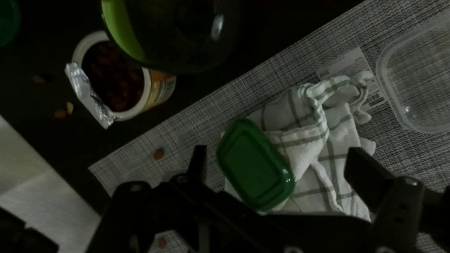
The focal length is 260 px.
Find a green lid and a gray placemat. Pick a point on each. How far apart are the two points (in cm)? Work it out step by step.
Green lid: at (254, 165), depth ≈ 25.2 cm
Gray placemat: at (411, 152), depth ≈ 25.9 cm
Difference across the image ≈ 15.9 cm
Depth difference = 25.9 - 25.2 = 0.7 cm
Total distance = √(difference across the image² + depth difference²) = √(15.9² + 0.7²) = 15.9 cm
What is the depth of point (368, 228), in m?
0.082
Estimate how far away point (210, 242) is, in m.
0.100
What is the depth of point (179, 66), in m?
0.199
